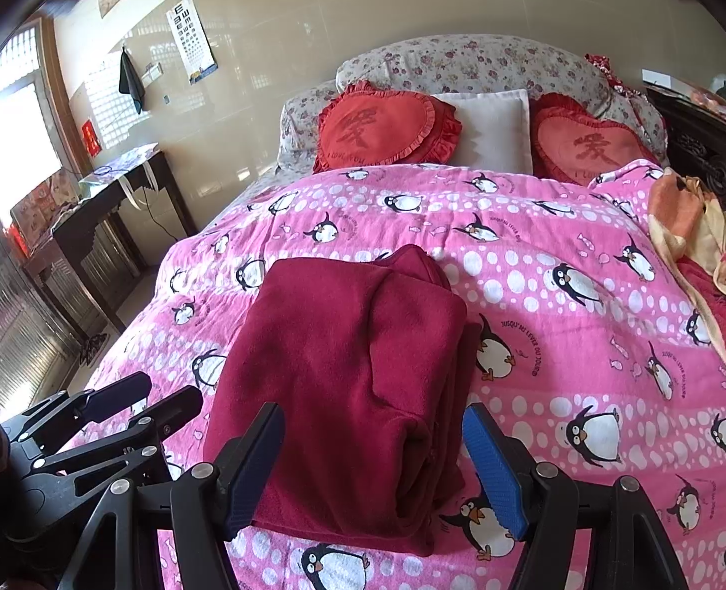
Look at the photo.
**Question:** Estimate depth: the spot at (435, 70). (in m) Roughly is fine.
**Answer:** Approximately 0.72 metres.

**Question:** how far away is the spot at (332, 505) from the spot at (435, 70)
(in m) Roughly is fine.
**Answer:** Approximately 1.01 metres.

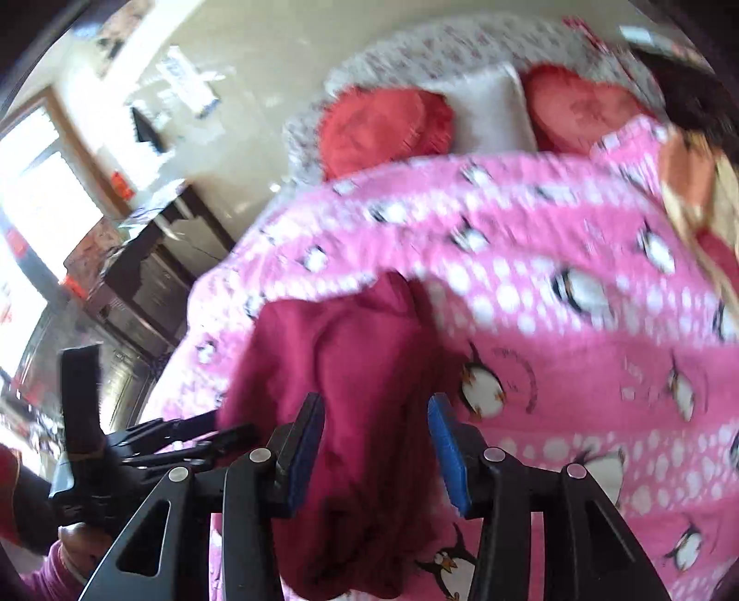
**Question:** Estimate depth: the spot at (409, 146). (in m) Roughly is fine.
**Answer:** Approximately 0.54 metres.

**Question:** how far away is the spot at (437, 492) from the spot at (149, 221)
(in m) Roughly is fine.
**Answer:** Approximately 1.76 metres.

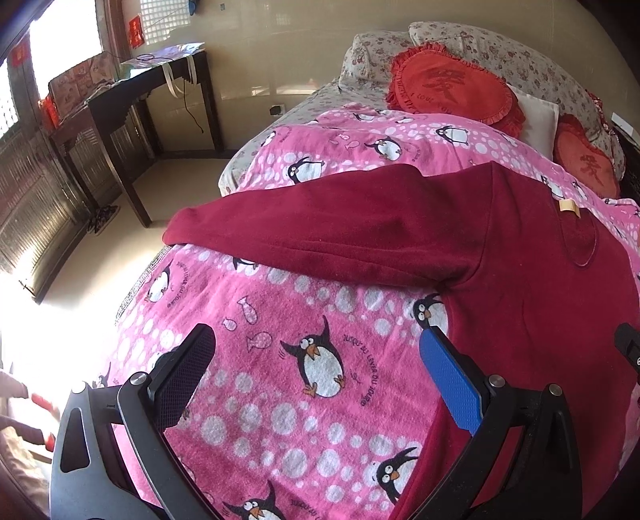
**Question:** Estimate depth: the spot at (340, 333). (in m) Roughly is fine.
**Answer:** Approximately 0.19 metres.

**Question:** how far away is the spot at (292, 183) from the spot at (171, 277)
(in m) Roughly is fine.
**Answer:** Approximately 0.19 metres.

